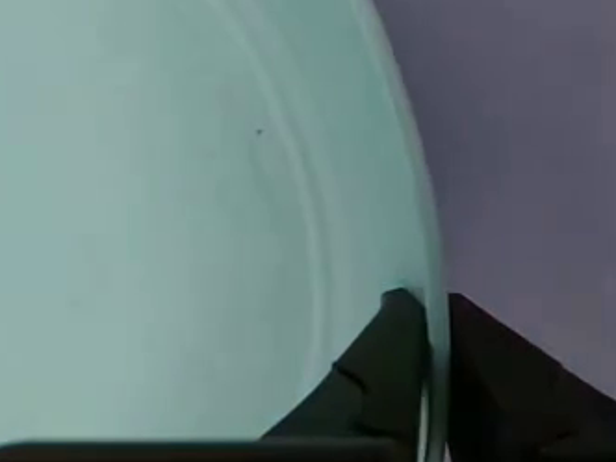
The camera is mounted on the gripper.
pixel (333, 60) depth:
0.115 metres
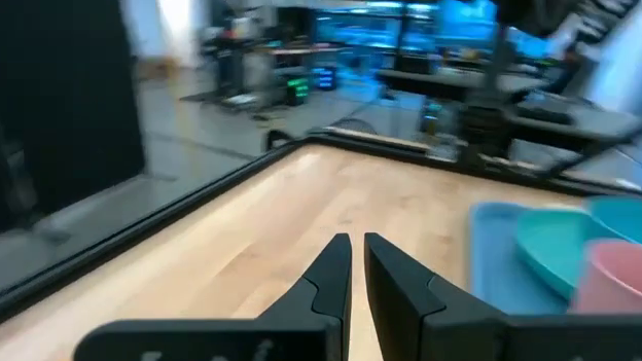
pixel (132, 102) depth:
2.158 metres
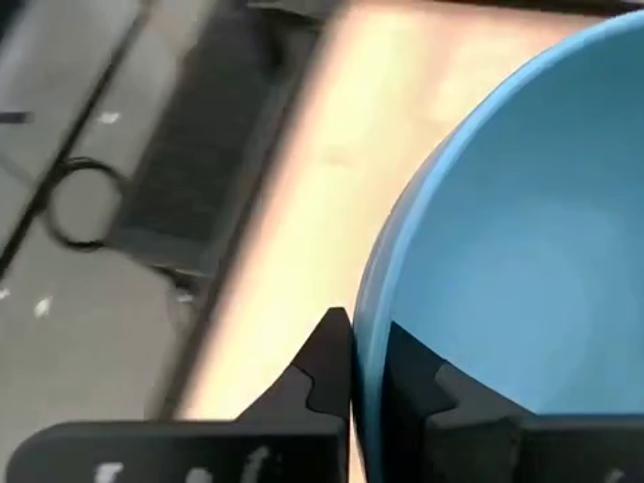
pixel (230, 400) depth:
0.355 metres
